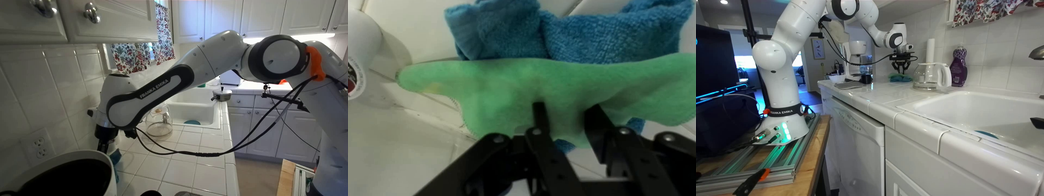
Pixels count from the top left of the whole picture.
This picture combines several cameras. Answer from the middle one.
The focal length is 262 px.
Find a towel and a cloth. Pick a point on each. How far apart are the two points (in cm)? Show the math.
Towel: pixel (560, 87), depth ≈ 14.8 cm
Cloth: pixel (581, 38), depth ≈ 15.8 cm
Difference in the image plane ≈ 3.3 cm
Depth difference = 15.8 − 14.8 = 1.0 cm
Distance = √(difference in the image plane² + depth difference²) = √(3.3² + 1.0²) = 3.4 cm
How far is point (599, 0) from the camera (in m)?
0.166
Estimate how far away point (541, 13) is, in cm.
16.3
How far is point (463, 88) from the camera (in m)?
0.171
